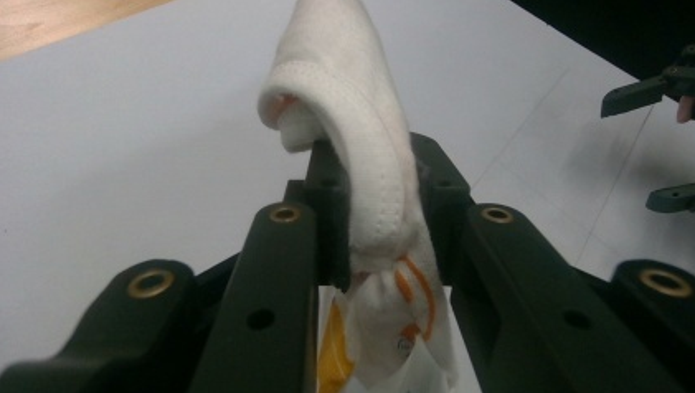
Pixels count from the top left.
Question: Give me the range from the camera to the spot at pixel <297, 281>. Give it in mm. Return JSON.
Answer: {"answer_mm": 61}

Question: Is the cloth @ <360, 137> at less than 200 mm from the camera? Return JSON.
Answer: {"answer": true}

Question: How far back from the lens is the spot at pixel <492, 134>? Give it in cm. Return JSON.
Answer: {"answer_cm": 31.1}

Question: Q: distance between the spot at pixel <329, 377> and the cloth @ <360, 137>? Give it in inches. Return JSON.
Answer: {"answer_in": 2.7}

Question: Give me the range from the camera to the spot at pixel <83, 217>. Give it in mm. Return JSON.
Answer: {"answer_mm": 202}

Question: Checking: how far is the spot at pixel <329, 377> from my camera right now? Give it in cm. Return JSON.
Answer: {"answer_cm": 10.2}

